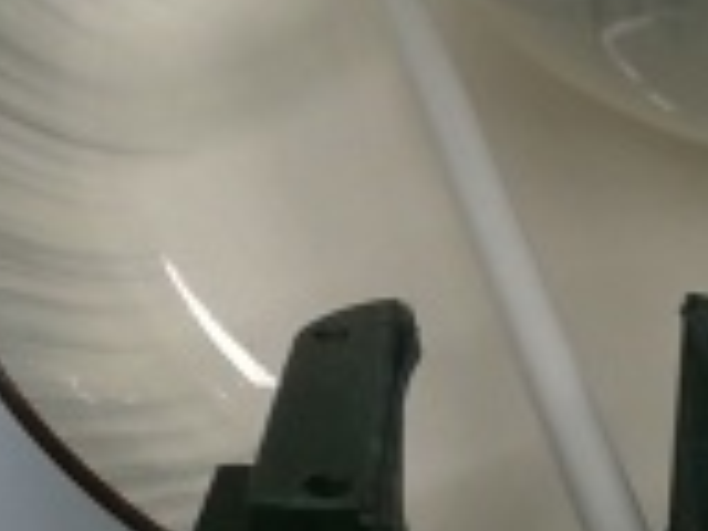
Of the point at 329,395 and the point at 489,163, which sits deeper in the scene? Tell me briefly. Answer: The point at 489,163, I'd say.
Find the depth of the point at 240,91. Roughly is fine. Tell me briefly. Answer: The depth is 162 mm.
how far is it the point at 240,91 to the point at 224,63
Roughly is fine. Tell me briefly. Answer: Roughly 5 mm.
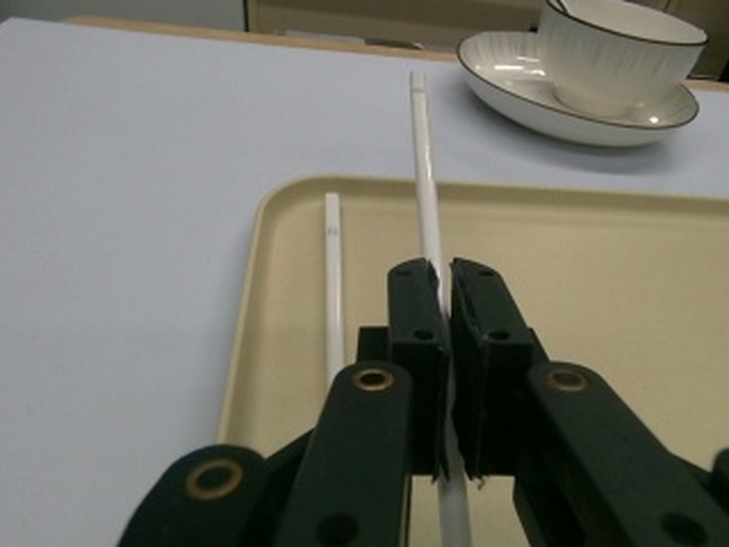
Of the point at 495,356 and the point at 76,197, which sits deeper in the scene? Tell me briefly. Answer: The point at 76,197, I'd say.
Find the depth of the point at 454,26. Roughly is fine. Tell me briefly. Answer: The depth is 1355 mm.
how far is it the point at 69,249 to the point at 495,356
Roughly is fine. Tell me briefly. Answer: Roughly 193 mm.
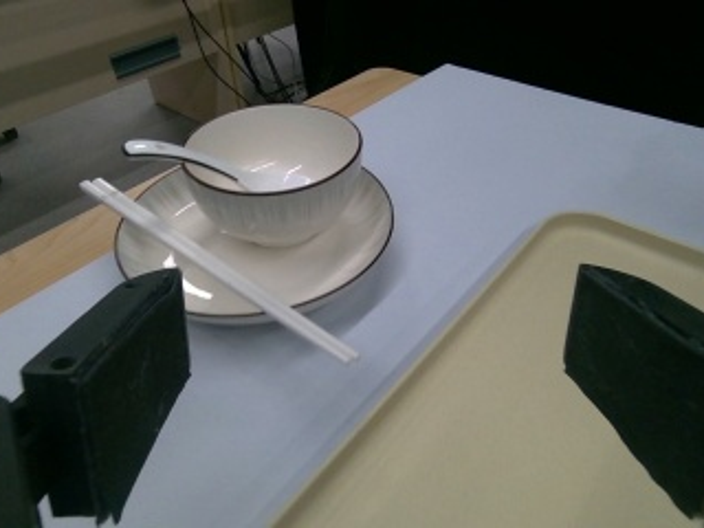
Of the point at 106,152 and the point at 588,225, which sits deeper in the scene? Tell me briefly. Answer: The point at 106,152, I'd say.
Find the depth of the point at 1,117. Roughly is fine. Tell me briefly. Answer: The depth is 1082 mm.
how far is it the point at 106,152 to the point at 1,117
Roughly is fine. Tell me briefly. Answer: Roughly 540 mm.
